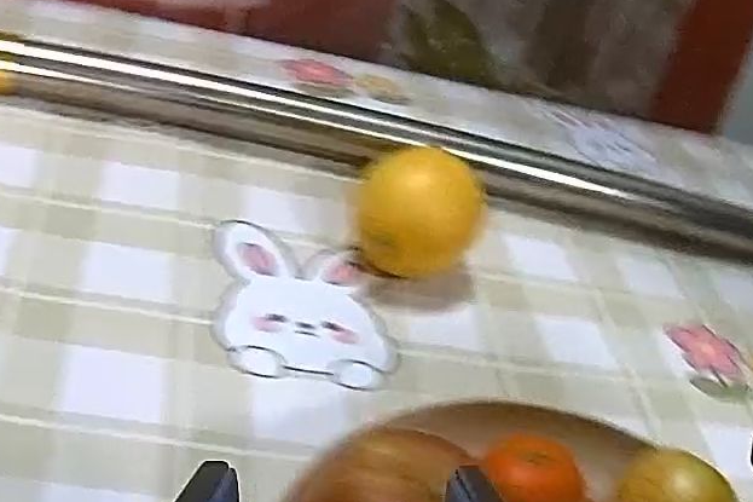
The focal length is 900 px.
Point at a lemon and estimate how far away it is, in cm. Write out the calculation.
Position in the image: (416, 203)
Opposite edges: (419, 146), (419, 277)
Span in the image = 277 - 146 = 131 px
Physical span ≈ 5.7 cm
Distance from the camera = focal length · physical span / span in the image = 900 · 5.7 / 131 = 39.2 cm
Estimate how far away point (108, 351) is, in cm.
31.2
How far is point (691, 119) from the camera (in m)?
0.897
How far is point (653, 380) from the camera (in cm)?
39.0
